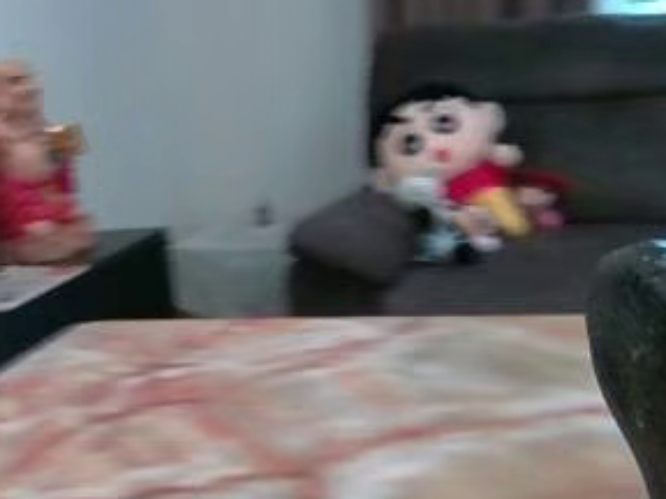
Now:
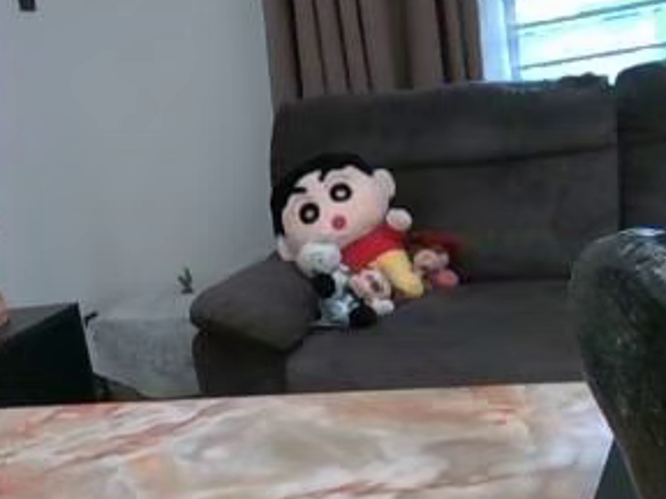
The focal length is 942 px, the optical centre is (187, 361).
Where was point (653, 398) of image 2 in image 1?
on the gripper
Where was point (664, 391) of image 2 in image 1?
on the gripper
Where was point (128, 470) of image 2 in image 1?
[335, 383]
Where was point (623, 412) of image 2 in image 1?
on the gripper
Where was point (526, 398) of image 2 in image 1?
out of view
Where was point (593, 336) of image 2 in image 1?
on the gripper
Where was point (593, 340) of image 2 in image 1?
on the gripper
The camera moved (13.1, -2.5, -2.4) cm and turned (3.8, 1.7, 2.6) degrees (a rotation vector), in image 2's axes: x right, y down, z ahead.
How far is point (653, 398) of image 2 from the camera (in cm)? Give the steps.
Same point in image 1: it moves with the camera, so can't triangulate
Depth ≈ 8.4 cm
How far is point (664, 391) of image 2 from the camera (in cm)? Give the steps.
Same point in image 1: it moves with the camera, so can't triangulate
Depth ≈ 8.1 cm
